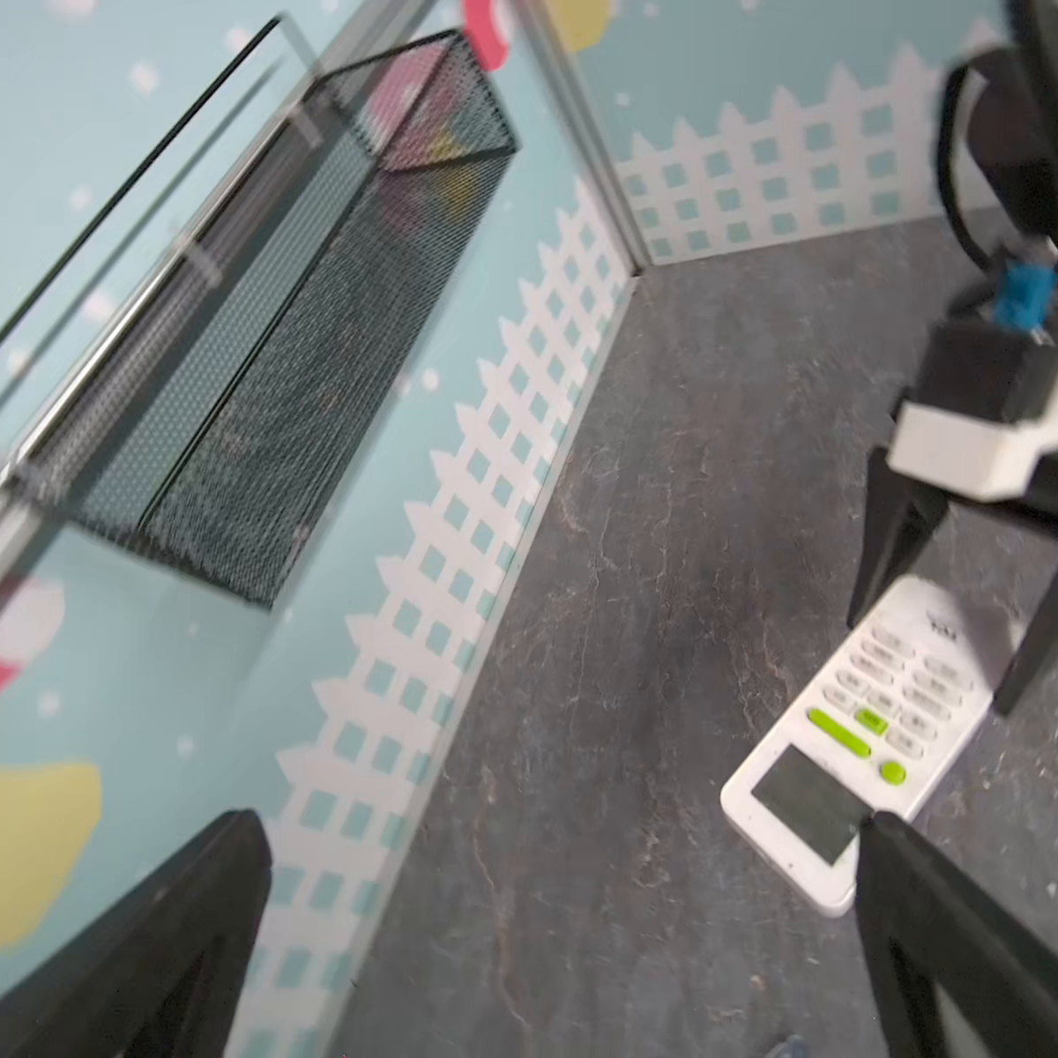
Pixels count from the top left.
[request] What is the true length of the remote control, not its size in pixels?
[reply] 0.135 metres
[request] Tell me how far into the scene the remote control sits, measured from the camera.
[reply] 0.236 metres
